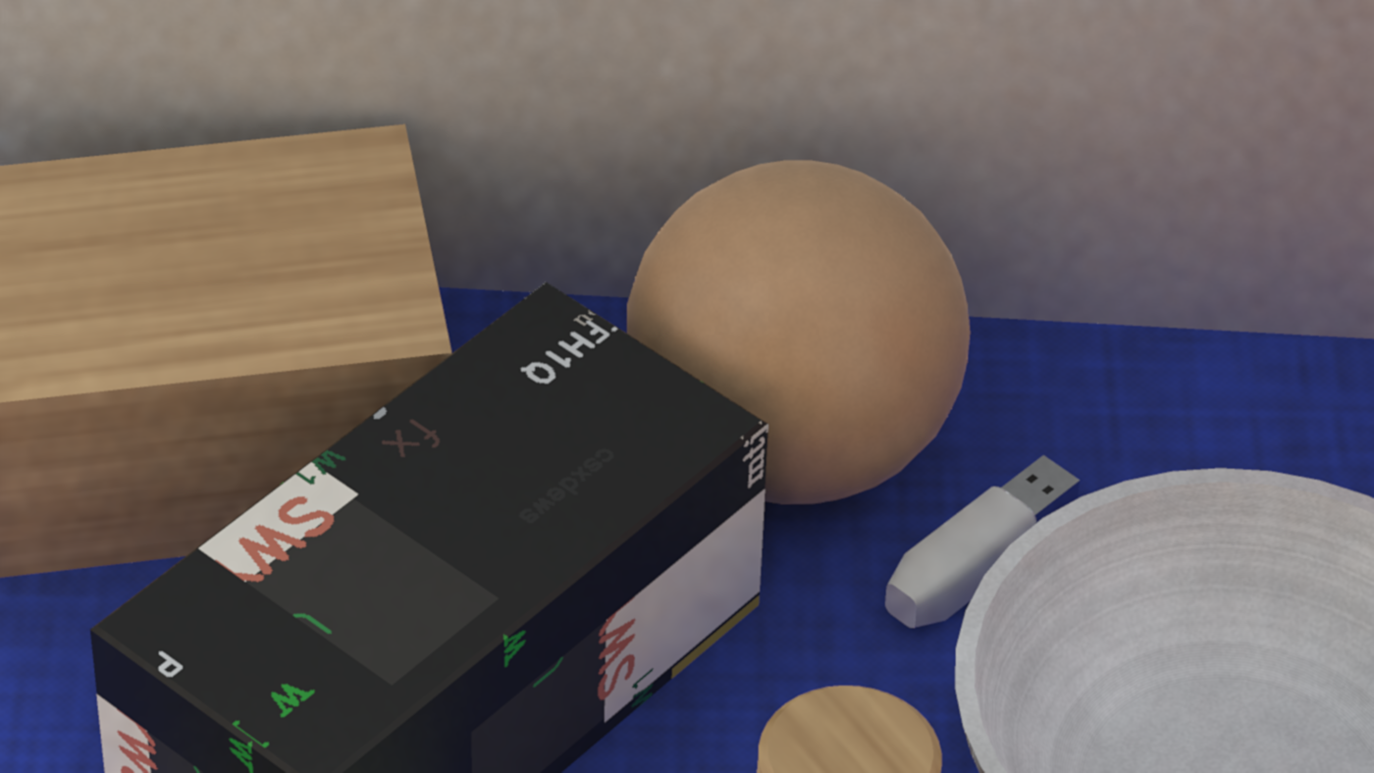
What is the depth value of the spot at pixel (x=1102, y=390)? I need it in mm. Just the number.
787
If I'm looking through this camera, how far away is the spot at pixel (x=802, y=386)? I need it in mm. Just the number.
728
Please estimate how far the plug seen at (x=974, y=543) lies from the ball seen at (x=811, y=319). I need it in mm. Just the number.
49
